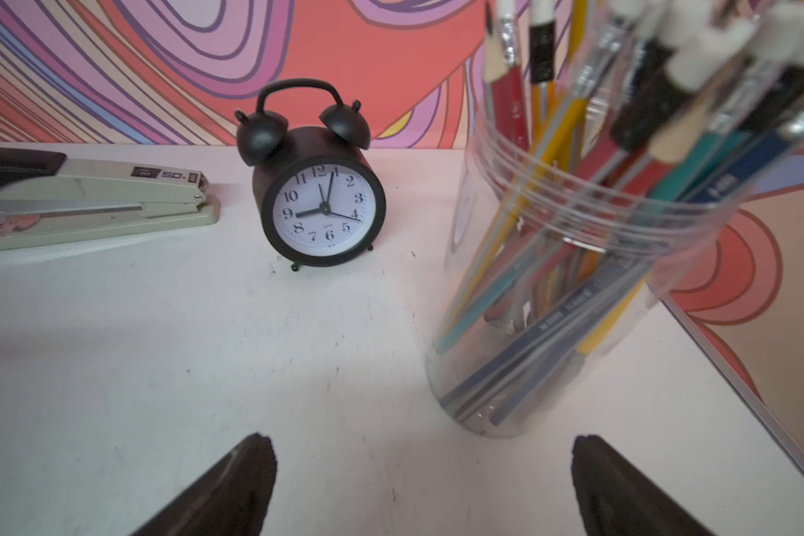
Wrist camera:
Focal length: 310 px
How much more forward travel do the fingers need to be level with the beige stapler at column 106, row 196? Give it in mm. Roughly 167 mm ahead of the tips.
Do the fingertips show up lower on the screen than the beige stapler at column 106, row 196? Yes.
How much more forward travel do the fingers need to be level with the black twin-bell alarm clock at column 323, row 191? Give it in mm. Roughly 149 mm ahead of the tips.
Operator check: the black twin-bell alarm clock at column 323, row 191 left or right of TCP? Left for the black twin-bell alarm clock at column 323, row 191.
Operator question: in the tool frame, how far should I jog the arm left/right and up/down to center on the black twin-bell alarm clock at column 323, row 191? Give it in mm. It's 73 mm left and 42 mm up in the gripper's frame.
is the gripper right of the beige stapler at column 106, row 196 Yes
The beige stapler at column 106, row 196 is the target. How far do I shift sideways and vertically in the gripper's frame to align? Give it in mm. The in-plane displacement from the gripper axis to the beige stapler at column 106, row 196 amounts to 242 mm left and 34 mm up.
